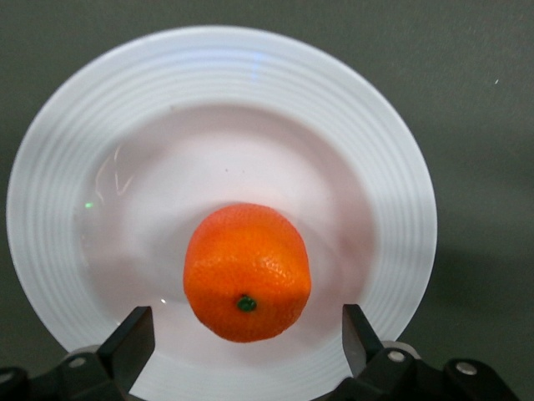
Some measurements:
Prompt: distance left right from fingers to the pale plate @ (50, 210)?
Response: Left 10.0 centimetres.

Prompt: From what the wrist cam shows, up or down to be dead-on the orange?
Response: Up.

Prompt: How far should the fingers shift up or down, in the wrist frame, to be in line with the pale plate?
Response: Up 5.9 centimetres.

